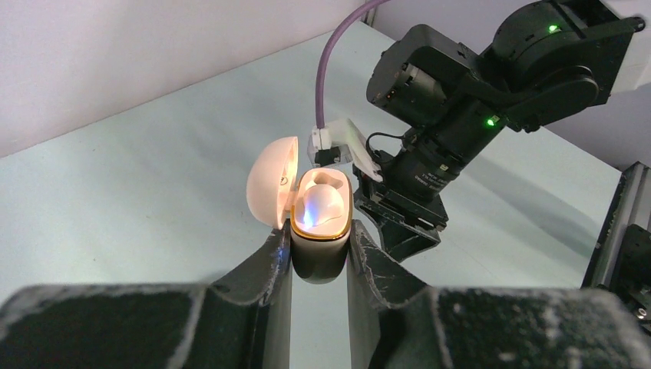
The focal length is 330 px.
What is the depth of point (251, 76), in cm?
66.3
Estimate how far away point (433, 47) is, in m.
0.24
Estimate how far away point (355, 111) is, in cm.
65.0
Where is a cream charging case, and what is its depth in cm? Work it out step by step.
Position in the image: (315, 203)
Edges: (265, 149), (345, 256)
Span in pixels = √((345 − 265)² + (256 − 149)²) = 134 px
True span ≈ 5.0 cm
Distance from the camera = focal length × true span ÷ span in pixels = 330 × 5.0 ÷ 134 = 12.3 cm
